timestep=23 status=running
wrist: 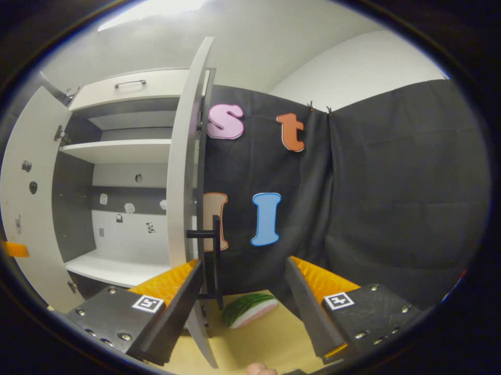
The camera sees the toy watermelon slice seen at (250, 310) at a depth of 0.494 meters.
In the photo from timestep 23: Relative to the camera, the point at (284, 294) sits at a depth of 0.839 meters.
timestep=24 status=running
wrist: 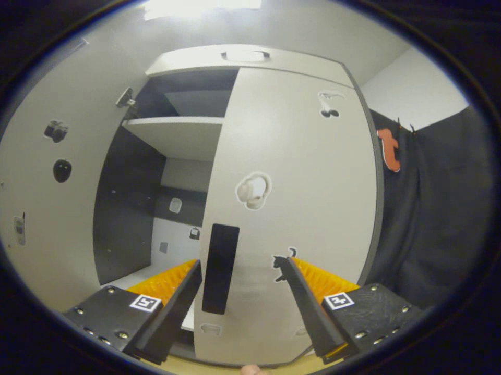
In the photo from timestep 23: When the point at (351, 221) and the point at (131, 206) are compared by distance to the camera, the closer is the point at (131, 206).
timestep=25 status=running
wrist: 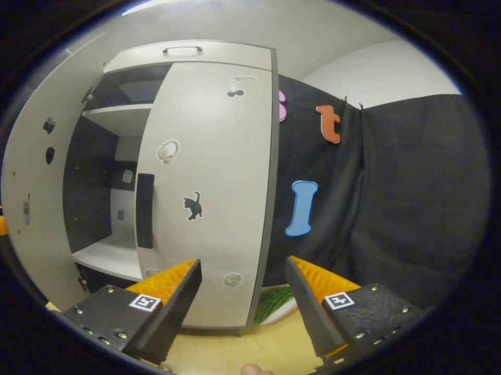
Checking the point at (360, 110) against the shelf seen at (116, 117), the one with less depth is the shelf seen at (116, 117).
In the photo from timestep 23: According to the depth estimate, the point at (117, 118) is 0.430 meters from the camera.
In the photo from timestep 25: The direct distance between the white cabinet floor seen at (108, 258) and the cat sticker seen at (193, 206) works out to 0.354 meters.
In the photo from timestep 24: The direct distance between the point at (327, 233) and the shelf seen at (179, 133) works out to 0.343 meters.
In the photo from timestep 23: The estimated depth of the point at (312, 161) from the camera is 0.941 meters.
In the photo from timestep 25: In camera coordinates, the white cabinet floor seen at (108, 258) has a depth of 0.301 meters.
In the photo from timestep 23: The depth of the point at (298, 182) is 0.911 meters.
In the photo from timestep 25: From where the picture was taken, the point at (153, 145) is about 0.243 meters away.
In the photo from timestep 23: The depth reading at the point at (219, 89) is 0.829 meters.
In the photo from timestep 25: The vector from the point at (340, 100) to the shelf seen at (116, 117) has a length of 1.243 meters.
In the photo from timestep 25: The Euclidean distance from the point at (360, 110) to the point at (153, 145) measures 1.347 meters.
